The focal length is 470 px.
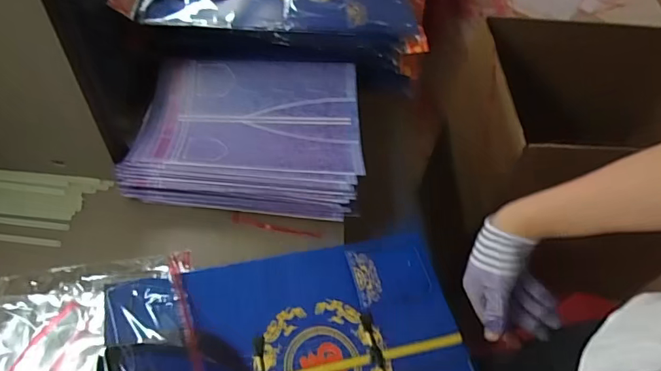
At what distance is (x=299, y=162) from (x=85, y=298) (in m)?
0.294

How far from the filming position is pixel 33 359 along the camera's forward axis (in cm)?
47.9

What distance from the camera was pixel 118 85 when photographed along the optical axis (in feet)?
2.191

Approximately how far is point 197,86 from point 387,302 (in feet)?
1.346

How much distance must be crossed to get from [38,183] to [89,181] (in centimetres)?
6.4

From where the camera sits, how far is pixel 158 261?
57.0 centimetres

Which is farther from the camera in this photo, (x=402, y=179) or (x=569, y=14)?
(x=569, y=14)

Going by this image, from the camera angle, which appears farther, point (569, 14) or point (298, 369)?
point (569, 14)

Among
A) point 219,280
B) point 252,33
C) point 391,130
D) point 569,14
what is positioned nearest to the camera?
point 219,280

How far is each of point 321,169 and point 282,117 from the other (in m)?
0.120

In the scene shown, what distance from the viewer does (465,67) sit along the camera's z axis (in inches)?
62.50

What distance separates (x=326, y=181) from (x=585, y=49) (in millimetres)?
933

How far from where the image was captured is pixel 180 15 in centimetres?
65.2

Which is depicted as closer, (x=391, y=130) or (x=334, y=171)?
(x=334, y=171)

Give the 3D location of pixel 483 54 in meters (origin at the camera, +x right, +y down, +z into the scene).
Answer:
(0.503, -0.430, 1.552)

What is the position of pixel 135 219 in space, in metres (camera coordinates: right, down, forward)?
(-0.249, 0.044, 0.604)

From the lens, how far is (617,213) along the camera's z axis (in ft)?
1.386

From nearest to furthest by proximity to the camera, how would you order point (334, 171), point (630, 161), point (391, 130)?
point (630, 161) < point (334, 171) < point (391, 130)

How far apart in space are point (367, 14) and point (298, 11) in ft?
0.331

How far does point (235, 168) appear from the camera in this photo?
1.940 feet

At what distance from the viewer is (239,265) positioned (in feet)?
1.859

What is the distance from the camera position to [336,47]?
0.690m

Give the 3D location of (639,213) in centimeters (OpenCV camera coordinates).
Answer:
(26.9, 2.4, 41.3)
